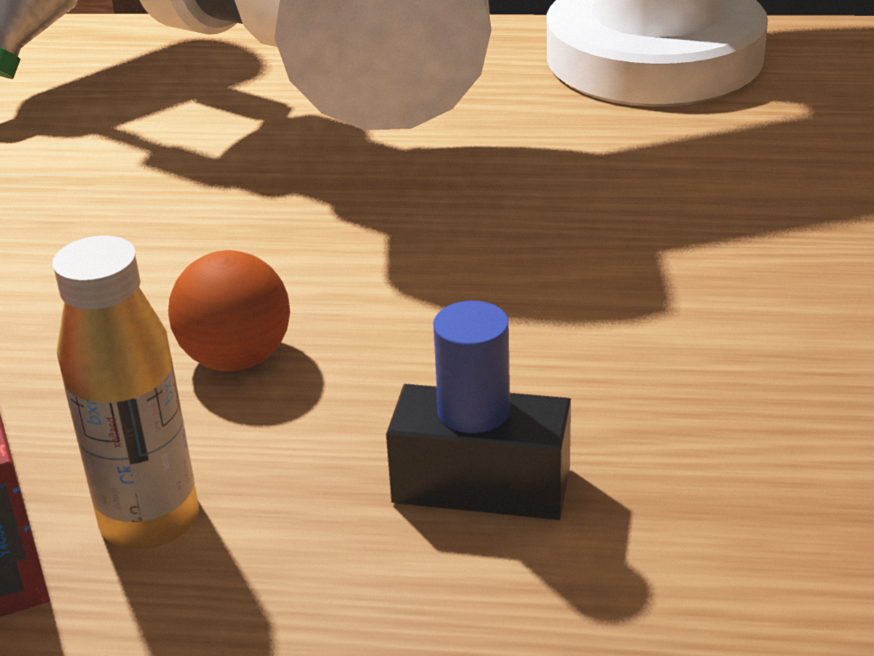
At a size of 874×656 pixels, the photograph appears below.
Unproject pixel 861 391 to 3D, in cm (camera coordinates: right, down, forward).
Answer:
(19.3, 2.9, 64.7)

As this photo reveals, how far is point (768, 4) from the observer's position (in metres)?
2.625

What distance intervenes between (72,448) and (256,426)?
3.23 inches

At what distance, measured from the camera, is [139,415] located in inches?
21.49

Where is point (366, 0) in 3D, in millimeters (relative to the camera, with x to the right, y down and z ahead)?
(-34, -160, 700)

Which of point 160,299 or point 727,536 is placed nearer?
point 727,536

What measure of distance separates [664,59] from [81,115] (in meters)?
0.368

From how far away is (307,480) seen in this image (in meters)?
0.613

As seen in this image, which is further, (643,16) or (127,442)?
(643,16)

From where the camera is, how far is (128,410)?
54.2cm

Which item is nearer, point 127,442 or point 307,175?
point 127,442

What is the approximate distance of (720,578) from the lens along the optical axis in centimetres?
55.6

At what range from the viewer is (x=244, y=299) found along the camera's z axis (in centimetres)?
64.5

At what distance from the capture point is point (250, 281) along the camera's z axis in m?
0.649

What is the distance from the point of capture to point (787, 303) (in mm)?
706

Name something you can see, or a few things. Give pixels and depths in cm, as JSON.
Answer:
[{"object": "cylinder", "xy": [472, 366], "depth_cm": 55.2}, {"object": "ball", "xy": [229, 310], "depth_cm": 64.3}]

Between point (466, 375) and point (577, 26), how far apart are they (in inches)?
16.37

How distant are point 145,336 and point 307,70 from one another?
0.232 m
